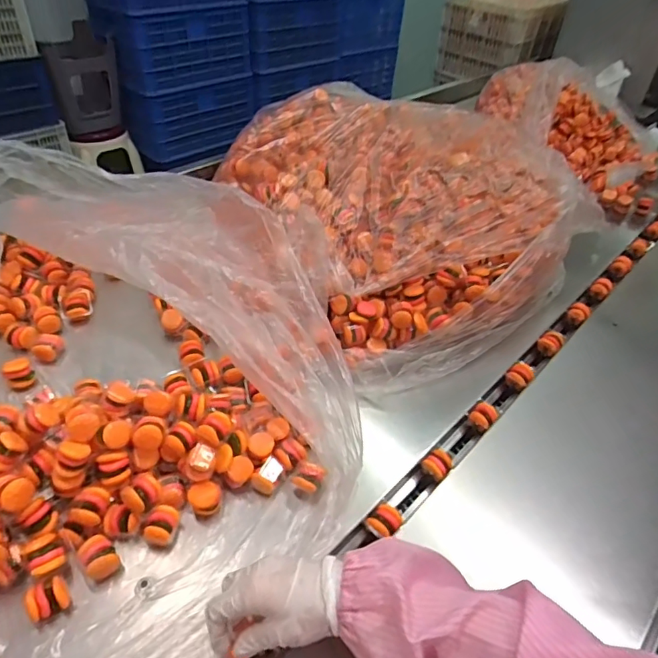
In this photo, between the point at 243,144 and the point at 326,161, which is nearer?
the point at 326,161

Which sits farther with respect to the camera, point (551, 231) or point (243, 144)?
point (243, 144)

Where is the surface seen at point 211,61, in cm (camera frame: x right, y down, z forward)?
(-51.3, -117.0, 209.9)

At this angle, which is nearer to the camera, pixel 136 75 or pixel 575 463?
pixel 575 463

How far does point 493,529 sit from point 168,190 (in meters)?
0.674

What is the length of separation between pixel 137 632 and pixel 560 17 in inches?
79.00

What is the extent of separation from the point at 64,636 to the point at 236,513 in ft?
0.582

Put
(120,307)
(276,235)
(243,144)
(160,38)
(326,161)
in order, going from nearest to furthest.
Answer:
(276,235), (120,307), (326,161), (243,144), (160,38)

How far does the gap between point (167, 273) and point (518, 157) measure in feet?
1.892

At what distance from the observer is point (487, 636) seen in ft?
1.129

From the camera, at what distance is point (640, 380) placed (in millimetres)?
988

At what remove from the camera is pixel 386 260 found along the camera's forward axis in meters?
0.681

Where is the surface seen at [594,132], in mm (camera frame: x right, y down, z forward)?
(637, -471, 1154)

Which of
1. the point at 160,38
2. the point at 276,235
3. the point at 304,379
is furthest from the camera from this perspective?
the point at 160,38

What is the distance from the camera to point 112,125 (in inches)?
82.18

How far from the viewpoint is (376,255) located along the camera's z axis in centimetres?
68.9

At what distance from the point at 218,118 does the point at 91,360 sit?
1896mm

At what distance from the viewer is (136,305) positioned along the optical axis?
2.289 ft

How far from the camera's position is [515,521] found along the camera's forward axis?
0.699m

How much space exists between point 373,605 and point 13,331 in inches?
21.54

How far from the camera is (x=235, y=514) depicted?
51.6cm

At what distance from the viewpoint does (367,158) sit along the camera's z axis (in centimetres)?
76.5

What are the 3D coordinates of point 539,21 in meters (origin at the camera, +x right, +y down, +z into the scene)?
(0.692, -1.010, 1.576)
